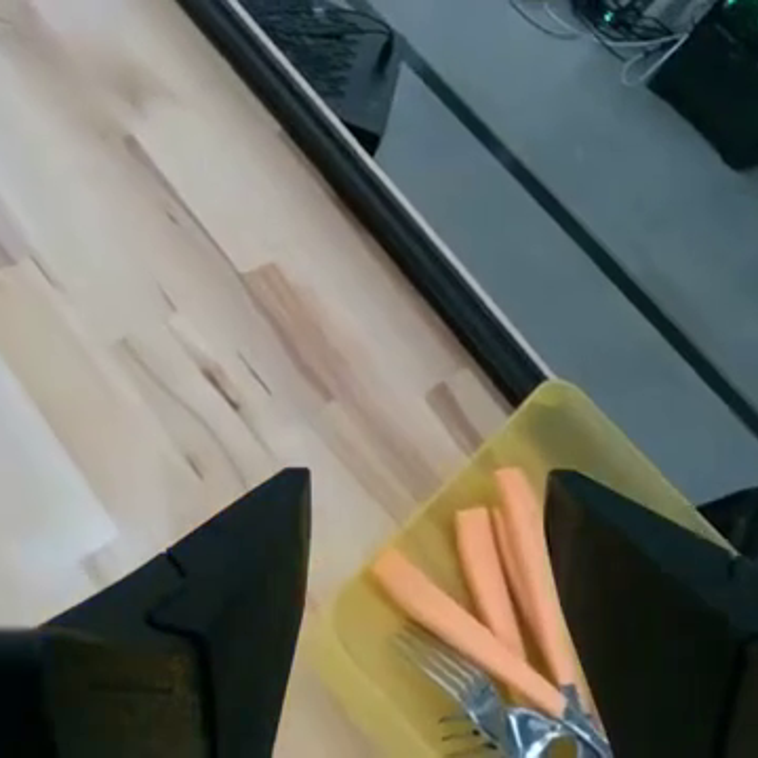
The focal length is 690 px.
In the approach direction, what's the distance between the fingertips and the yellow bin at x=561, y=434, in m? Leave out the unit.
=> 0.233
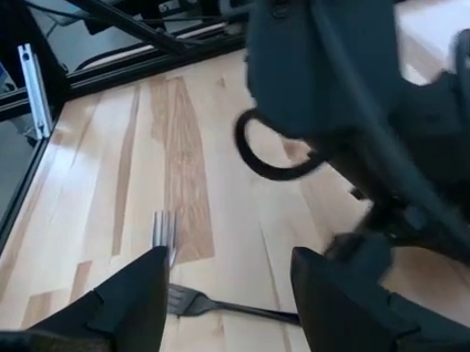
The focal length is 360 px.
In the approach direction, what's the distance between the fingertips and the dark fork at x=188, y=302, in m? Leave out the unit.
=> 0.139
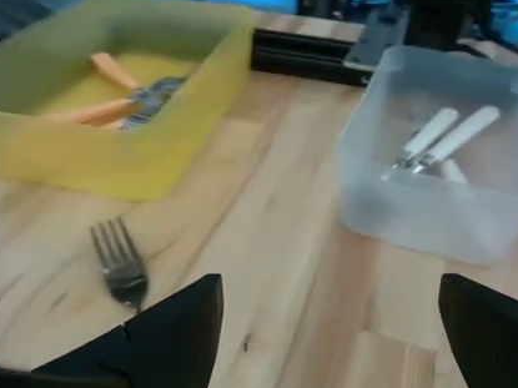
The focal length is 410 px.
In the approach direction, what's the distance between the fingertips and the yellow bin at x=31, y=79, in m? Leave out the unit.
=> 0.299
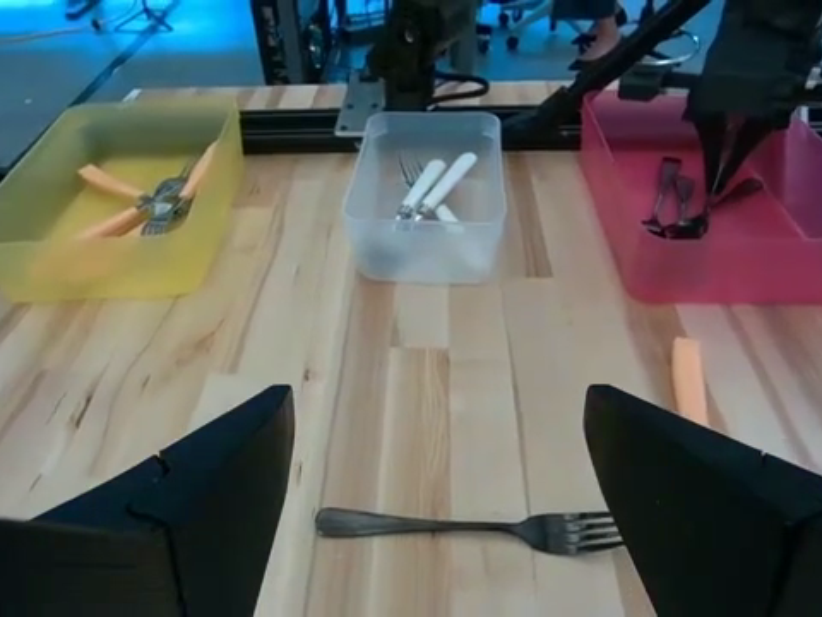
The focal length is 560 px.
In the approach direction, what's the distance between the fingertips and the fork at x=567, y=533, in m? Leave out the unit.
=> 0.152
